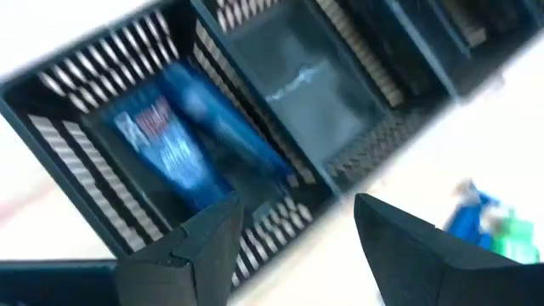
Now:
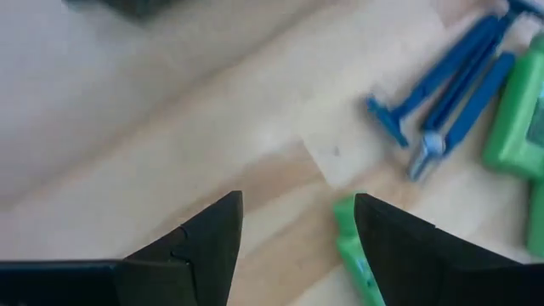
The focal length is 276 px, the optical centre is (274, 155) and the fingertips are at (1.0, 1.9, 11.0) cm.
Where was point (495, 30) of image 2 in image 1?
[472, 219]
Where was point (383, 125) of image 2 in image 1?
out of view
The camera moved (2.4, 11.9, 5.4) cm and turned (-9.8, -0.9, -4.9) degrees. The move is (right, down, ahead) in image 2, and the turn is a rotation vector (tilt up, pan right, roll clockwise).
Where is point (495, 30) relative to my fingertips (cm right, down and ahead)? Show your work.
In image 1: (472, 219)
Lens distortion: small
With the camera's turn undone = (472, 219) rotated by (9.8, 0.9, 4.9) degrees = (469, 188)
Shift in y = 188 − 30 = 158 px
Pixels from centre = 188 − 155 = 33 px
Depth = (focal length × move down − pixels from centre × move ahead) / shift = (276 × 11.9 − 33 × 5.4) / 158 = (3284.4 − 178.2) / 158 = 3106.2 / 158 = 19.7 cm
Right of the camera ≈ 16.1 cm
Down from the camera ≈ -9.0 cm
Offset = (right, down, depth) − fingertips = (16.1, -9.0, 19.7) − (1.0, 1.9, 11.0) = (15.1, -10.9, 8.7) cm
Would the fingertips close on that exact spot? no
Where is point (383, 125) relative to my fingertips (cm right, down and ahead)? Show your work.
In image 1: out of view, so can't triangulate
Depth by eye ≈ 17.4 cm
Right of the camera = (x − centre x) × depth / focal length = (383 − 274) × 17.4 / 276 = 6.9 cm
Down from the camera = (y − centre y) × depth / focal length = (125 − 155) × 17.4 / 276 = -1.9 cm
Offset = (right, down, depth) − fingertips = (6.9, -1.9, 17.4) − (1.0, 1.9, 11.0) = (5.9, -3.8, 6.4) cm
Would the fingertips close on that exact spot? no
